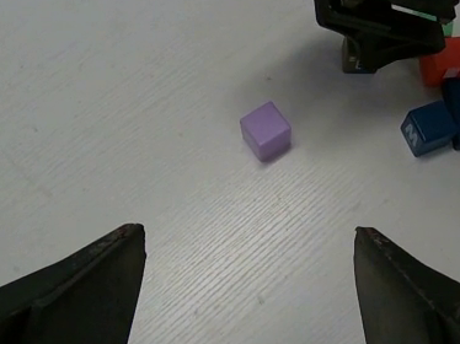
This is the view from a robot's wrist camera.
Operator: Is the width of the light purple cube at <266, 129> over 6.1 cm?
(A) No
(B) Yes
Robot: A
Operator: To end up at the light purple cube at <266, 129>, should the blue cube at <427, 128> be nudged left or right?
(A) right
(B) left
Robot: B
